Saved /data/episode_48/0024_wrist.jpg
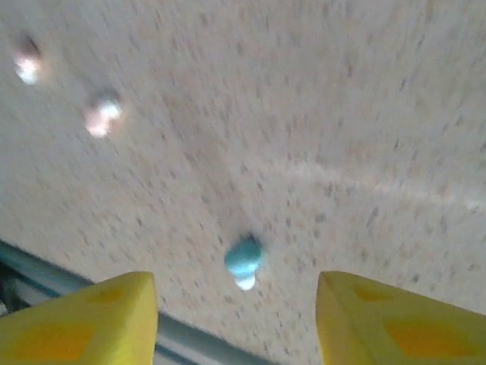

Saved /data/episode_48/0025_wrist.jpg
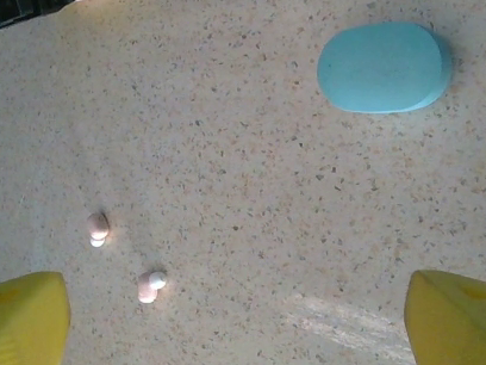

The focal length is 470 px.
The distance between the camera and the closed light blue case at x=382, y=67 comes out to 207 millimetres.
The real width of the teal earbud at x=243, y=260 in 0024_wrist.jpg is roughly 19 millimetres.
